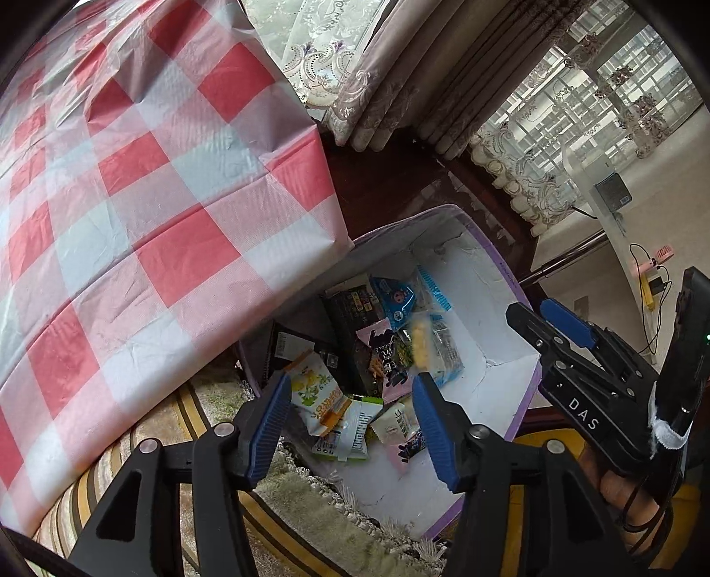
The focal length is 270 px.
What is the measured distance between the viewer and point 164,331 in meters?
0.125

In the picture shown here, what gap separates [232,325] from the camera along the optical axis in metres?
0.143

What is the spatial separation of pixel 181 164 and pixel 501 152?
1642 millimetres

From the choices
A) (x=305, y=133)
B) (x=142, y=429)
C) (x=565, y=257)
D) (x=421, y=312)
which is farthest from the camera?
(x=565, y=257)

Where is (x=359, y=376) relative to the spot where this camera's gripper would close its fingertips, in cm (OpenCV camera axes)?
(1.0, 3.6, 14.4)

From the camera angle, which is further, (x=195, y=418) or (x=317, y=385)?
(x=317, y=385)

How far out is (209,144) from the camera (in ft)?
0.556

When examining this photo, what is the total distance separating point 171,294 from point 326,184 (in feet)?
0.429

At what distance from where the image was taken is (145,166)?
147mm

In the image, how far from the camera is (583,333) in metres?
0.149

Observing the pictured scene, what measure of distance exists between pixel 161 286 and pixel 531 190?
1.711 metres

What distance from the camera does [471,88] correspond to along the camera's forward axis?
3.039 ft

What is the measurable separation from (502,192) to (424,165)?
0.515 m

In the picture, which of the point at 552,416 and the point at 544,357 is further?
the point at 552,416

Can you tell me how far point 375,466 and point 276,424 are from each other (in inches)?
9.48

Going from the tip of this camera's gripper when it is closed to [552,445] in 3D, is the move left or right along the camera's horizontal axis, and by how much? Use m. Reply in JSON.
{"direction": "right", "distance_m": 0.063}

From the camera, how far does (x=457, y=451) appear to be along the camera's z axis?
0.224 ft

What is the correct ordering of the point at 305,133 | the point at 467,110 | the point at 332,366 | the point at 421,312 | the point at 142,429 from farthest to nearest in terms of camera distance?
the point at 467,110 > the point at 421,312 > the point at 332,366 > the point at 305,133 > the point at 142,429

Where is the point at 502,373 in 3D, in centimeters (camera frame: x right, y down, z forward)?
(22.4, 9.8, 35.0)

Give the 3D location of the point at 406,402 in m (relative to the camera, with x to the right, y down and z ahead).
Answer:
(0.064, 0.109, 0.296)

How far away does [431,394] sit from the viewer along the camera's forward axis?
96 mm

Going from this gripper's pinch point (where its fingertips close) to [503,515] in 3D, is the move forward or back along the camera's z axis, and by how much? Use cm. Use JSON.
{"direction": "back", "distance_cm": 8.9}

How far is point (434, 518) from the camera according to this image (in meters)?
0.185

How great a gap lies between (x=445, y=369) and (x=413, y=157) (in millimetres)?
1489

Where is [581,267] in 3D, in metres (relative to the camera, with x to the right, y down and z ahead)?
(1.278, -0.217, 1.101)

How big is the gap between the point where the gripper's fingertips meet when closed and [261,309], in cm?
6.6

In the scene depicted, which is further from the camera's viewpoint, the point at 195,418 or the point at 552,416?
the point at 552,416
